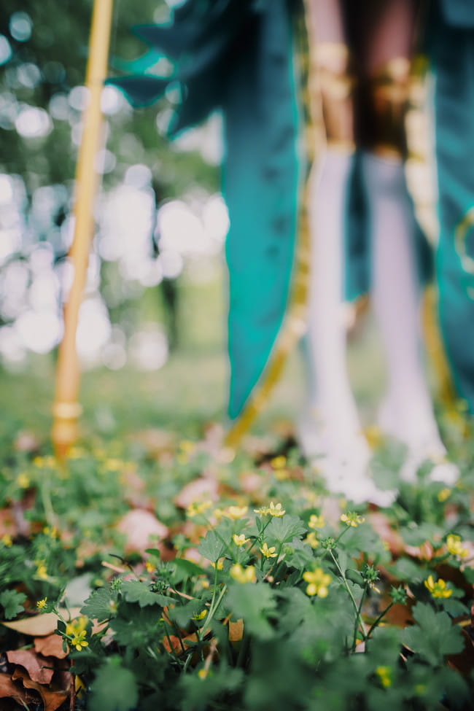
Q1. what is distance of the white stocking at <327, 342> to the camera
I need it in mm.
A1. 343 millimetres, roughly.

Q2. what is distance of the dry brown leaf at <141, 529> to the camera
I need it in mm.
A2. 247 millimetres, roughly.

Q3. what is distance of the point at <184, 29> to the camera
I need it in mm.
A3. 369 millimetres, roughly.

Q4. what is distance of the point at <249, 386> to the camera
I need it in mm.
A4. 358 millimetres, roughly.

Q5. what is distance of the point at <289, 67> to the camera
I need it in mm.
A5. 333 millimetres, roughly.

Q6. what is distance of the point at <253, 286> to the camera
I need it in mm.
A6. 371 millimetres, roughly.

